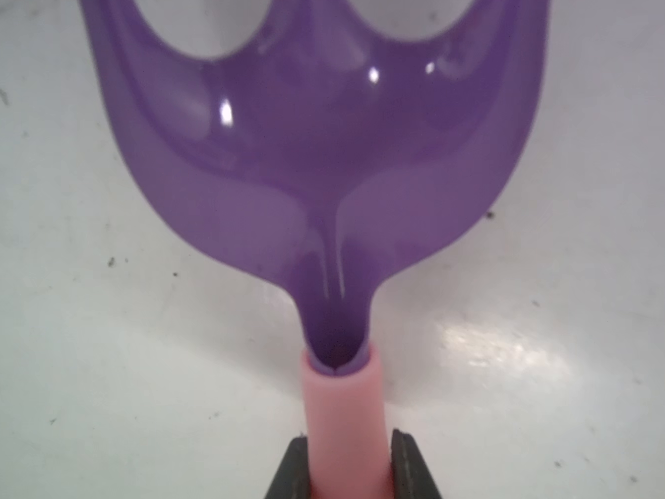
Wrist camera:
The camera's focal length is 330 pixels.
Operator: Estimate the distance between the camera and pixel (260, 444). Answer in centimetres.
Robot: About 11.9 centimeters.
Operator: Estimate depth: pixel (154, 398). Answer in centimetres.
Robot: About 11.8 centimeters.
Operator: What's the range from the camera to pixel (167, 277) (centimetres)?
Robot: About 9.9 centimeters.
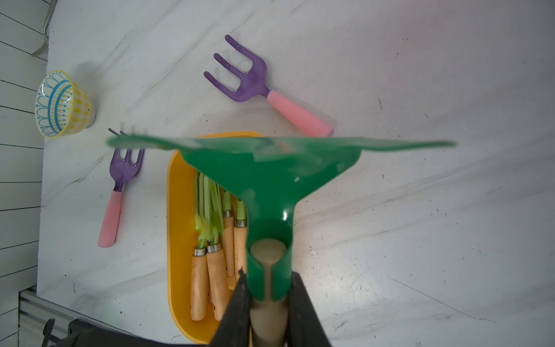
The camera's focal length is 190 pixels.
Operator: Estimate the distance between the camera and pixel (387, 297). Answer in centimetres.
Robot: About 23.8 centimeters.
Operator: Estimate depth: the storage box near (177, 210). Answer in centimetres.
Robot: About 26.9 centimeters.
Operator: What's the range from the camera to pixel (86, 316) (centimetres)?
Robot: About 38.9 centimeters.
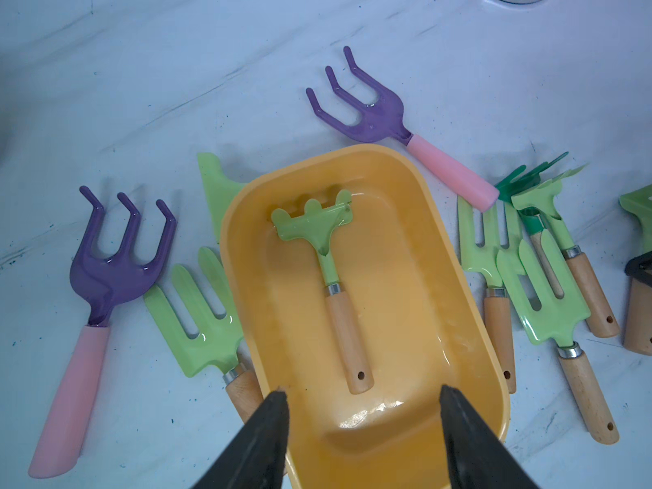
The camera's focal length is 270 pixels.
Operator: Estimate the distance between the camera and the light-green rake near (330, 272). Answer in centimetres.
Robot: About 24.9 centimeters.
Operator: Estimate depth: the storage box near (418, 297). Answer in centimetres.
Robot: About 25.4 centimeters.
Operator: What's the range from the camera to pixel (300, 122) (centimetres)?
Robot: About 28.7 centimeters.
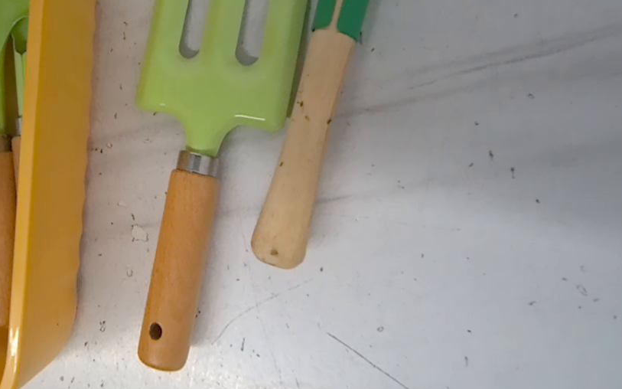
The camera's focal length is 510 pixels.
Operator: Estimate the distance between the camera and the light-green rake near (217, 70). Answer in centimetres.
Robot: About 21.8 centimeters.
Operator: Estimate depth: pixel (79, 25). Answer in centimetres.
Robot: About 20.5 centimeters.
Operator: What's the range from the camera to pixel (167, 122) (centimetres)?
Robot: About 23.2 centimeters.
